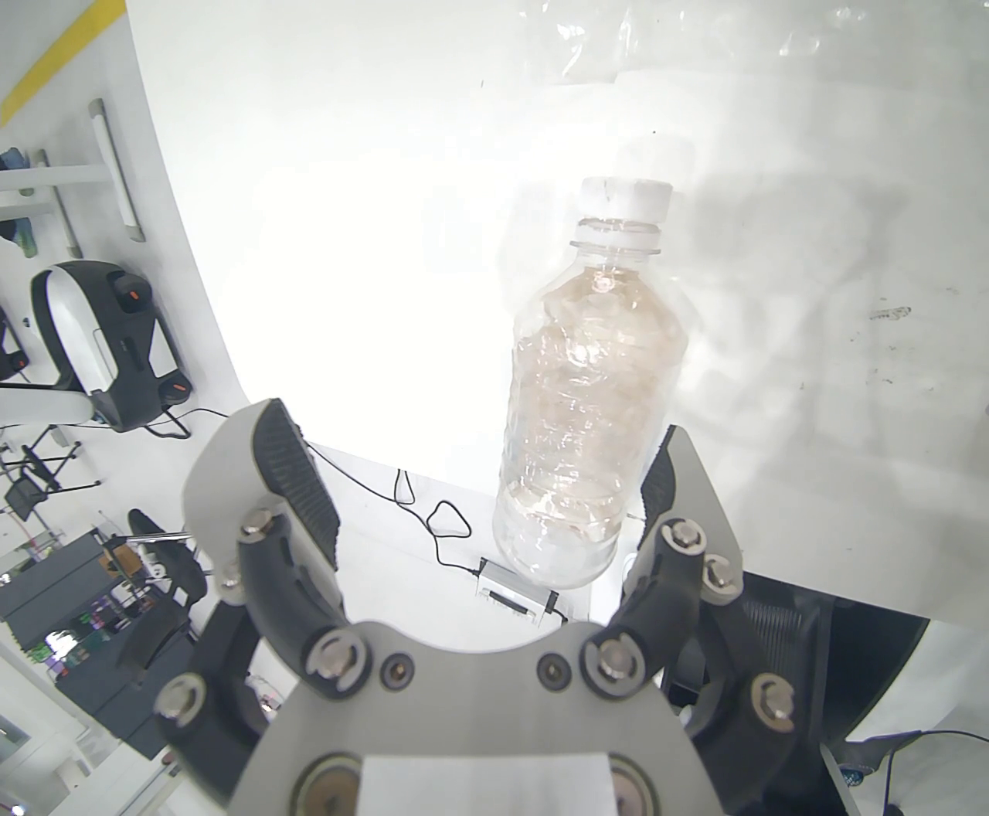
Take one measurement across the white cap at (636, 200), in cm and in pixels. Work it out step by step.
Actual span: about 3.6 cm
Endpoints: (580, 195), (669, 203)
Span in the image = sqrt((669 - 580)^2 + (203 - 195)^2) = 89 px
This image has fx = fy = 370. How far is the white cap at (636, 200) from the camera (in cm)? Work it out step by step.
Distance = focal length * actual span / span in the image = 370 * 3.6 / 89 = 15.0 cm
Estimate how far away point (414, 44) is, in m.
0.152
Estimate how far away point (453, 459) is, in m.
0.260
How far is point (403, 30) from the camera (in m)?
0.151
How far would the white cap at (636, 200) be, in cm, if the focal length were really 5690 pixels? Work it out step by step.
Distance = focal length * actual span / span in the image = 5690 * 3.6 / 89 = 230.2 cm
